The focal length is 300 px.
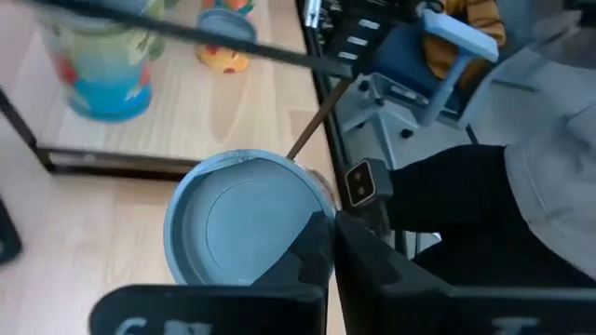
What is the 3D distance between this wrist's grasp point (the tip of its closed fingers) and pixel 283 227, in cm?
1.8

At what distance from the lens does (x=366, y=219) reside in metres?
0.339

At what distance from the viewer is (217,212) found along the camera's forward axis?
0.118m

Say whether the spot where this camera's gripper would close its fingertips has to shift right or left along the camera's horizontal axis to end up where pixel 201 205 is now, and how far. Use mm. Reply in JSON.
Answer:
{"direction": "left", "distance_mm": 49}

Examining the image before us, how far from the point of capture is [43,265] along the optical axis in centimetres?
22.5

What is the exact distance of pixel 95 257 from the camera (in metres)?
0.241

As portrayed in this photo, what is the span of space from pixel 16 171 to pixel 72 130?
0.064 metres

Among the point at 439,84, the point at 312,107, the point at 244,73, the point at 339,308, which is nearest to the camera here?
the point at 339,308

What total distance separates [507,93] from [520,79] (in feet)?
1.208

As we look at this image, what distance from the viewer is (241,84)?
331 millimetres

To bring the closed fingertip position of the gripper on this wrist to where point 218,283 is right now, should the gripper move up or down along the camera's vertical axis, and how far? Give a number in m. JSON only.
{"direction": "down", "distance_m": 0.025}

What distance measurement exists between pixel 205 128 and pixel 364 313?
0.254m

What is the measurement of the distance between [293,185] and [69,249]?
0.225 m

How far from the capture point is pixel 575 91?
3120mm

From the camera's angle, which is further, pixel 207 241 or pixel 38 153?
pixel 38 153

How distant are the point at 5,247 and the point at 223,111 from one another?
7.81 inches

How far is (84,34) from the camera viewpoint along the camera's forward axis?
7.17 inches

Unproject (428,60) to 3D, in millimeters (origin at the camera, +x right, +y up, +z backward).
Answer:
(500, 431, -1169)

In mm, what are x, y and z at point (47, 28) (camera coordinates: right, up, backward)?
(-154, 86, -181)

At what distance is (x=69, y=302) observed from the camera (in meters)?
0.221

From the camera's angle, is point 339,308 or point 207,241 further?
point 339,308

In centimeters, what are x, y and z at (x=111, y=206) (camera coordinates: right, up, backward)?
(-16.7, -3.1, -26.3)

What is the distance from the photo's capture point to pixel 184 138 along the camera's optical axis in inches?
10.77

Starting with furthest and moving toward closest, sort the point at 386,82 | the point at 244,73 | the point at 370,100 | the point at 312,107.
the point at 370,100 → the point at 386,82 → the point at 312,107 → the point at 244,73

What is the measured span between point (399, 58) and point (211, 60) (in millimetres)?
964

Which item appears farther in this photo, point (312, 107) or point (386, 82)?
point (386, 82)

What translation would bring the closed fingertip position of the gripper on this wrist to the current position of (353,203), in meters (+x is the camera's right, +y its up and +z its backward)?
(0.050, -0.019, -0.237)
